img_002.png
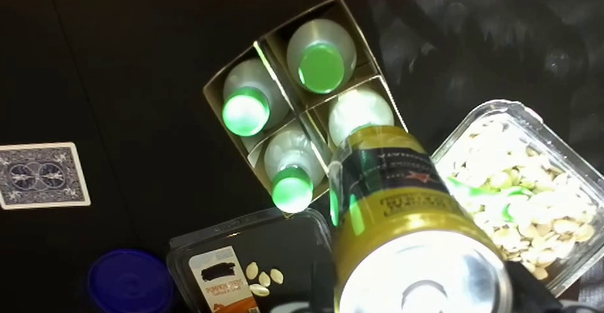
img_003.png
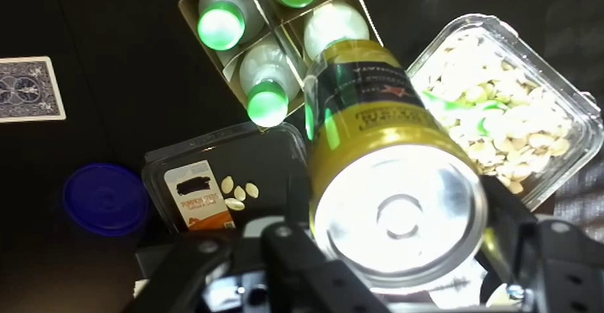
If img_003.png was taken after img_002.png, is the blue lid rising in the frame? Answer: Yes.
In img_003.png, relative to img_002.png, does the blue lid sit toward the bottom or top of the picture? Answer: Top.
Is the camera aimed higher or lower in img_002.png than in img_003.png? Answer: Higher.
